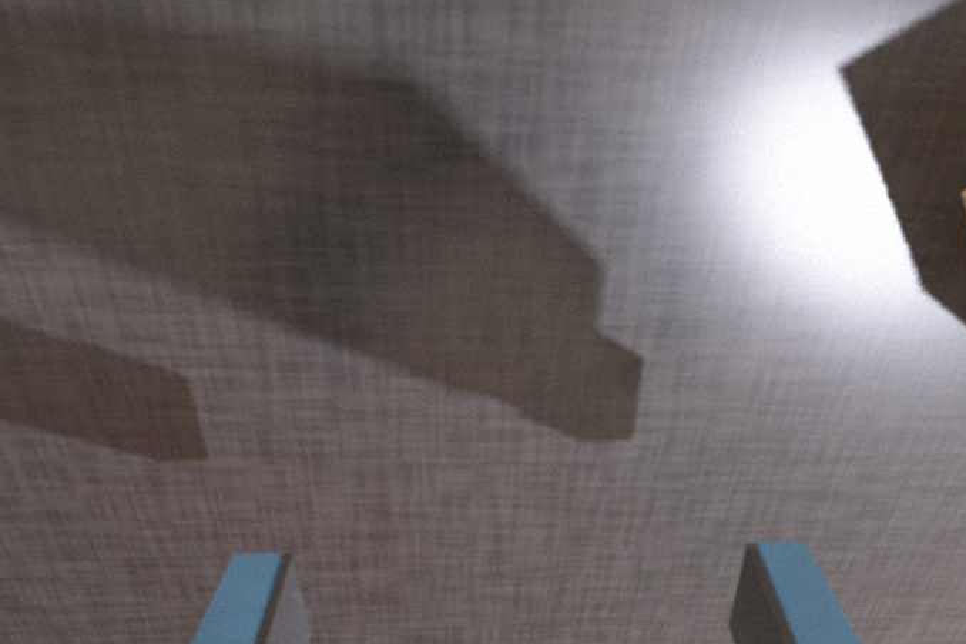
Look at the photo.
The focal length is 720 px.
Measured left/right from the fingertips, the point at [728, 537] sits 5 centimetres right.
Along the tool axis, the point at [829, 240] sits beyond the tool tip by 3 centimetres.
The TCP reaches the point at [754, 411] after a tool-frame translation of 4 centimetres right, 1 centimetre up and 3 centimetres forward.
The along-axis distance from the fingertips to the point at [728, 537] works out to 3 centimetres.
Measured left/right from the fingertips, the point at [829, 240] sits 5 centimetres right.
